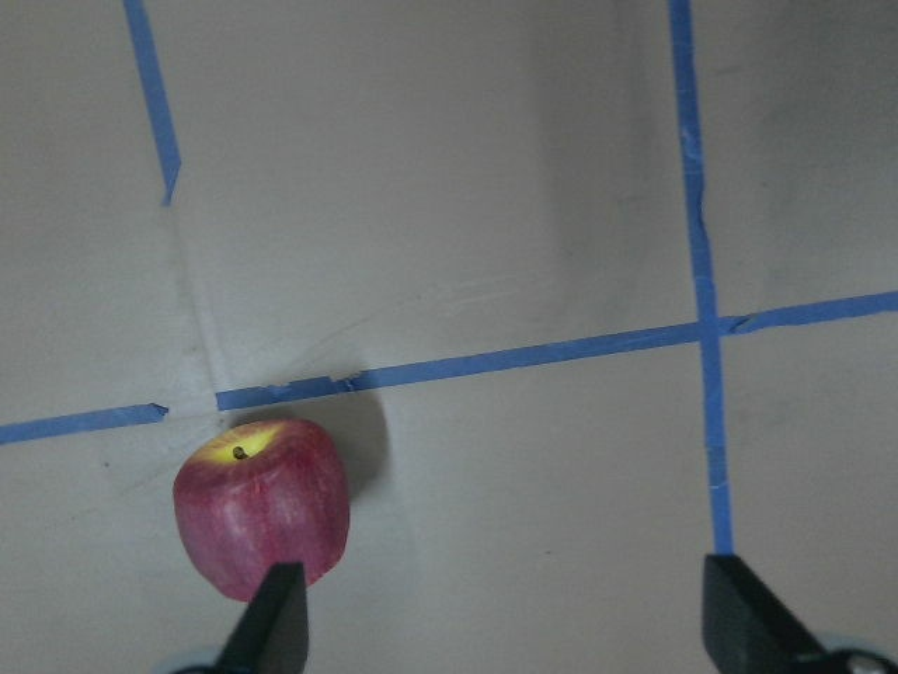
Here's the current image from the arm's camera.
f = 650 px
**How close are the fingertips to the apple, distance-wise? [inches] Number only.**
5.6

